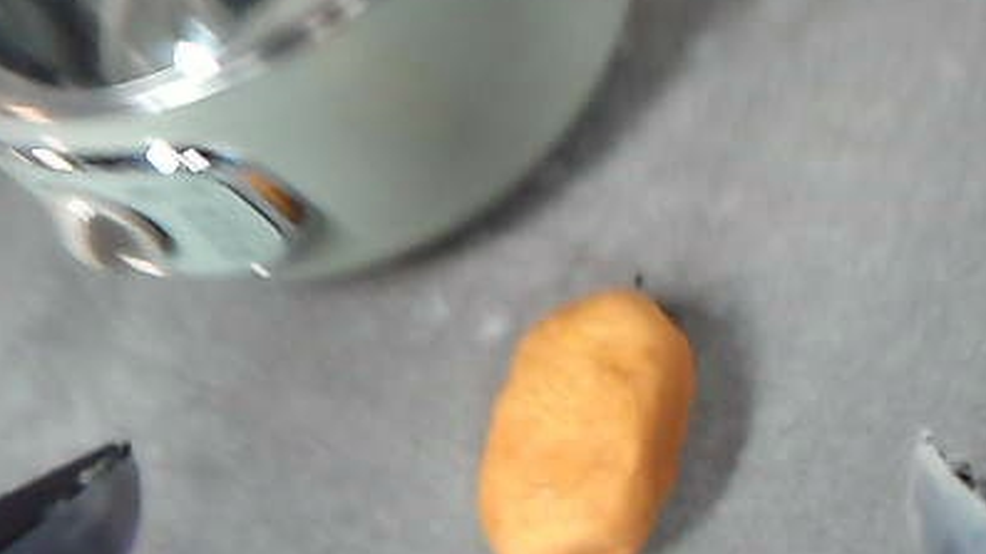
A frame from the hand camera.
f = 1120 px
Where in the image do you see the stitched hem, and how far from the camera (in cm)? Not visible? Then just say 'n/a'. n/a
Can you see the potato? Yes.
